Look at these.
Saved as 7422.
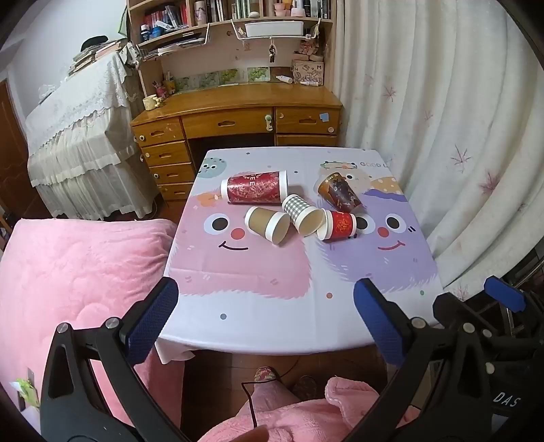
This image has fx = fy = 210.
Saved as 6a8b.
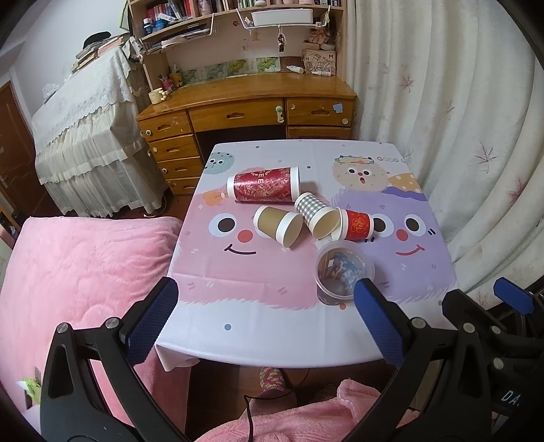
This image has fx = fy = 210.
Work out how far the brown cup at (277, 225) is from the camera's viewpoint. The brown cup at (277, 225) is at a depth of 41.6 centimetres.
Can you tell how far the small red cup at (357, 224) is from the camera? In camera coordinates, the small red cup at (357, 224) has a depth of 40.1 centimetres.
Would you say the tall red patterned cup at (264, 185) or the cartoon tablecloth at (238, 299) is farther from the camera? Between the tall red patterned cup at (264, 185) and the cartoon tablecloth at (238, 299), the more distant from the lens is the tall red patterned cup.
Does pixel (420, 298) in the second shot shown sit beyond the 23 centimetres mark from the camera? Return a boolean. true
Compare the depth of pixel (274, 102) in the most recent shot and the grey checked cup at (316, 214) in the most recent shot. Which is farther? Of pixel (274, 102) in the most recent shot and the grey checked cup at (316, 214) in the most recent shot, the camera is farther from pixel (274, 102) in the most recent shot.
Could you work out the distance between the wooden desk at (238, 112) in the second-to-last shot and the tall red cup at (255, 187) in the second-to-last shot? The vector from the wooden desk at (238, 112) in the second-to-last shot to the tall red cup at (255, 187) in the second-to-last shot has a length of 66.9 centimetres.
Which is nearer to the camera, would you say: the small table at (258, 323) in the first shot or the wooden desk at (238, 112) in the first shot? Looking at the small table at (258, 323) in the first shot and the wooden desk at (238, 112) in the first shot, what sits nearer the lens is the small table.
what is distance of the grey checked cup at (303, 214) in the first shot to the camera The range from the camera to the grey checked cup at (303, 214) in the first shot is 46.2 centimetres.
